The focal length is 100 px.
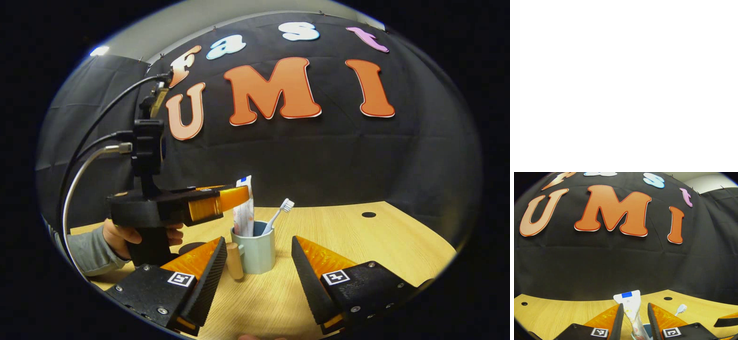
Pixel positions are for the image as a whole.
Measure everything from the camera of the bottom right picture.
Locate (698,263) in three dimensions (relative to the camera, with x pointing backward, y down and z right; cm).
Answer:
(-62.7, 6.3, 60.2)

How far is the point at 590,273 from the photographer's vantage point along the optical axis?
41.9 cm

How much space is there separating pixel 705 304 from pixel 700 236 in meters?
0.637

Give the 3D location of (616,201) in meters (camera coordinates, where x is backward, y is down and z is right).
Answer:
(-0.420, -0.329, -0.058)

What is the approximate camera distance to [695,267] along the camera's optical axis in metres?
0.633

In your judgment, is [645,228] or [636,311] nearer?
[636,311]

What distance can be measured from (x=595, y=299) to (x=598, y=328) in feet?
1.426

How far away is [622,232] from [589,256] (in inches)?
7.89

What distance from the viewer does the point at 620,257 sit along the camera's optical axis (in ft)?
1.531

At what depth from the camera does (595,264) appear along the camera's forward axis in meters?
0.425

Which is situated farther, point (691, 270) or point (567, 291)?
point (691, 270)

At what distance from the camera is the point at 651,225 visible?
1.682ft

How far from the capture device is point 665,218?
54.1 cm

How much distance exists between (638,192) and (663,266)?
1.828ft

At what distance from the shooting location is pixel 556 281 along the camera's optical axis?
1.177 ft

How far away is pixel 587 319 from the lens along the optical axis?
27.1 cm

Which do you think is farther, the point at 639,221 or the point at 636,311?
the point at 639,221

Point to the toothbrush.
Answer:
(681, 308)

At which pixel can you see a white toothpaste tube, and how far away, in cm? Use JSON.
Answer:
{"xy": [633, 311], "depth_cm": 12.4}
